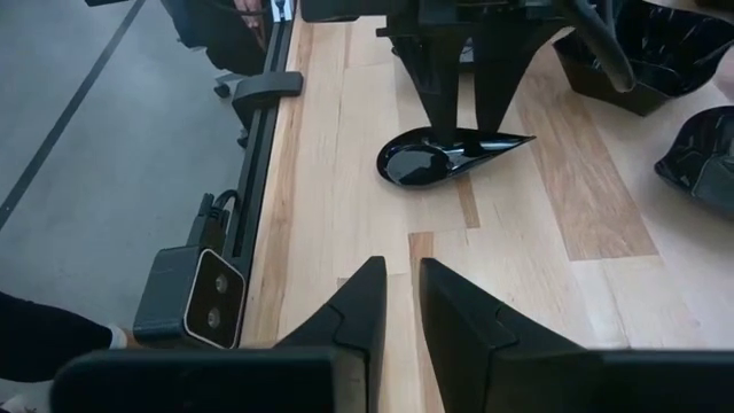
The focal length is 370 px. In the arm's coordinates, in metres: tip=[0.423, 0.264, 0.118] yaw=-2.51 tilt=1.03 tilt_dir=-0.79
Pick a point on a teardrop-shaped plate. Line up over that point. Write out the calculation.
Teardrop-shaped plate: pixel (419, 162)
Going straight down, the gripper lands at: (435, 365)
Gap right in the picture ≈ 0.004 m
Gap up in the picture ≈ 0.126 m
Picture right, in the arm's axes = (cos(yaw), sin(yaw)) = (cos(-2.51), sin(-2.51)) = (-0.807, -0.590)
Picture up, in the arm's axes = (-sin(yaw), cos(yaw)) = (0.590, -0.807)
Move = gap right · picture right + gap up · picture up = 0.004 · (-0.807, -0.590) + 0.126 · (0.590, -0.807) = (0.071, -0.104) m
Goal = tip + move = (0.423, 0.264) + (0.071, -0.104) = (0.494, 0.160) m
Distance to move = √(0.071² + (-0.104)²) = 0.126 m
Lined up already (within 0.02 m)? 0.126 ≥ 0.02, so no
